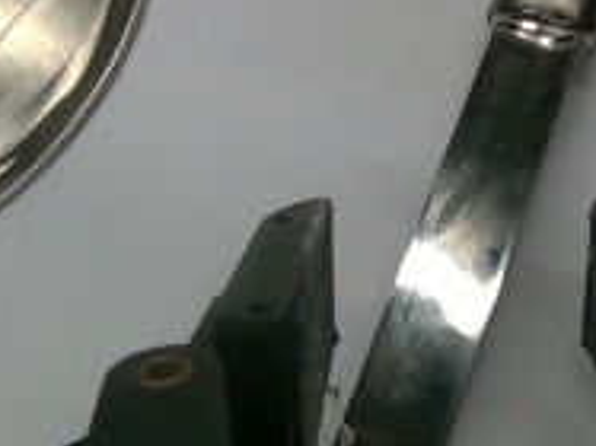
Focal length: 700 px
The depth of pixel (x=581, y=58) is 137 millimetres.
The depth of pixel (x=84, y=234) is 168 millimetres.
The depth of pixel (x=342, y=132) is 153 millimetres.
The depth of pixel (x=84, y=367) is 156 millimetres.
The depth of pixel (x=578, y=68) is 136 millimetres.
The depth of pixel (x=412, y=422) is 115 millimetres.
